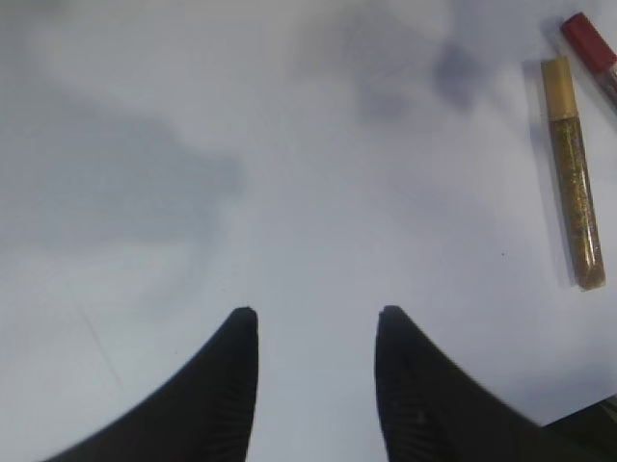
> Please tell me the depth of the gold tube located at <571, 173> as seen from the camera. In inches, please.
approx. 10in
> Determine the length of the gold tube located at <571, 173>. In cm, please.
approx. 13cm
